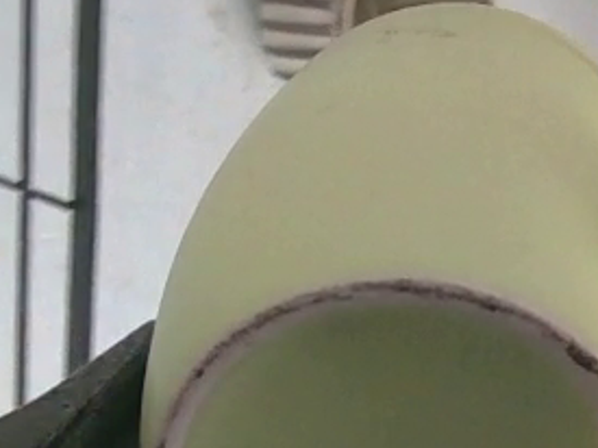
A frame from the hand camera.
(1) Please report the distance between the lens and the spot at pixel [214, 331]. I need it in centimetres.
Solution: 9.4
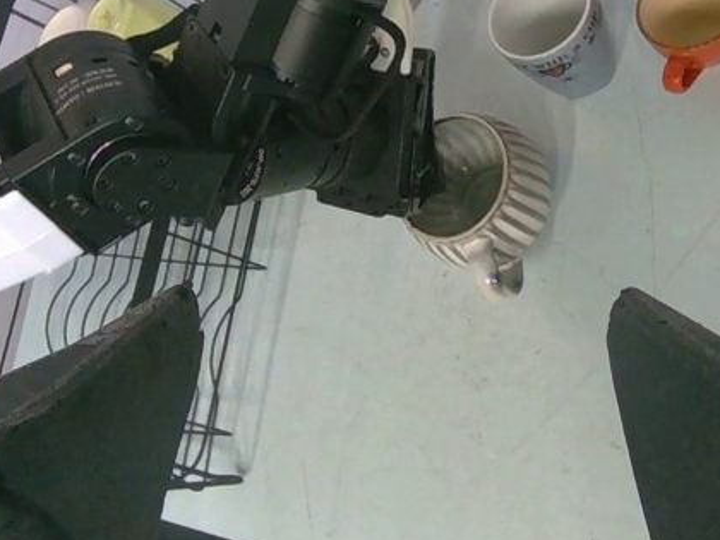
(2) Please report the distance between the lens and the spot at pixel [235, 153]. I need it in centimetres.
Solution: 31.3
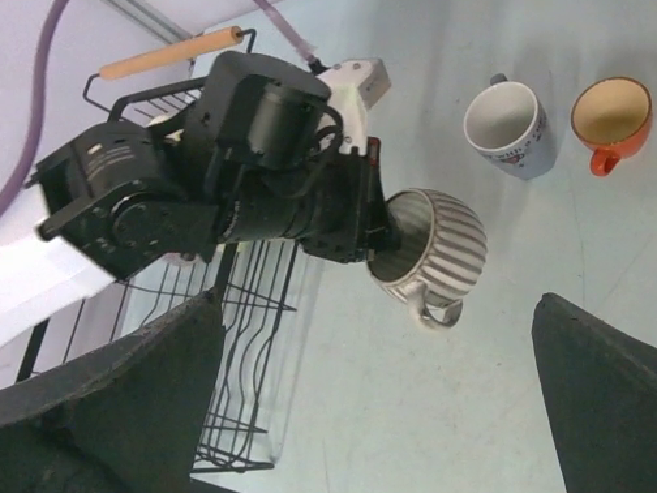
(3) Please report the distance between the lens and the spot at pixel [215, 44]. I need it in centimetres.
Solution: 57.9
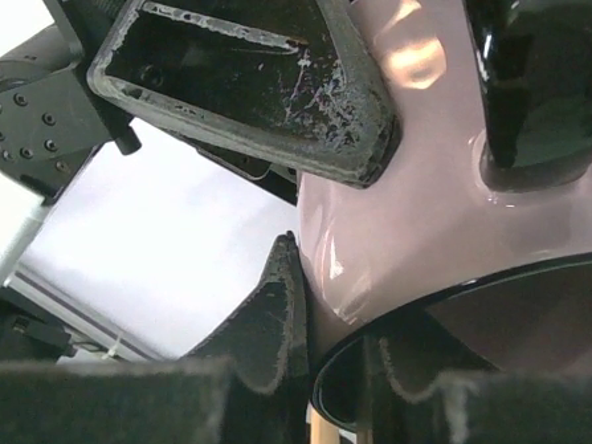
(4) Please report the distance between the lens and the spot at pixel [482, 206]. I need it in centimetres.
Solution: 9.3
